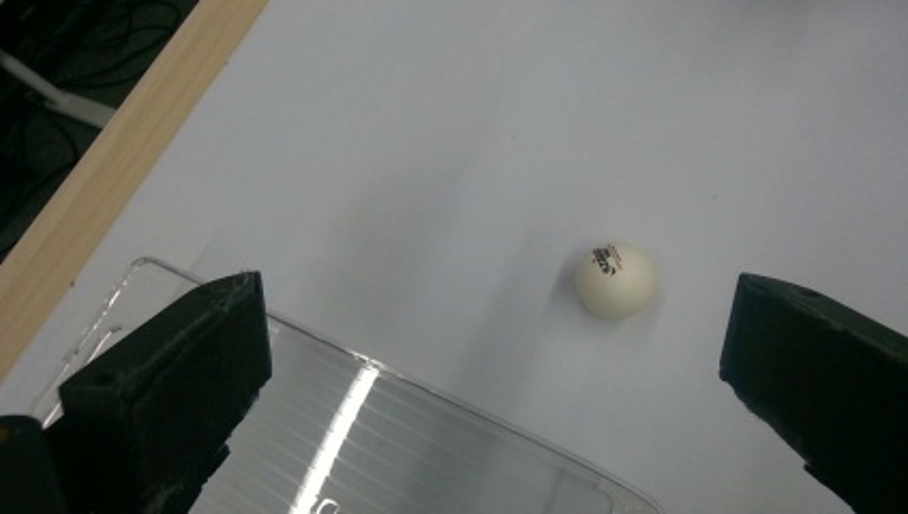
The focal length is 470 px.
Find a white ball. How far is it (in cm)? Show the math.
Pixel: (615, 273)
Opposite edges: (578, 294), (653, 268)
Span in pixels = √((653 - 578)² + (294 - 268)²) = 79 px
Real span ≈ 3.9 cm
Distance from the camera = focal length · real span / span in pixels = 470 · 3.9 / 79 = 23.2 cm
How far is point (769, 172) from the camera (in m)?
0.27
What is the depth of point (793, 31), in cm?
30.2
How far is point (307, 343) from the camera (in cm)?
28.5
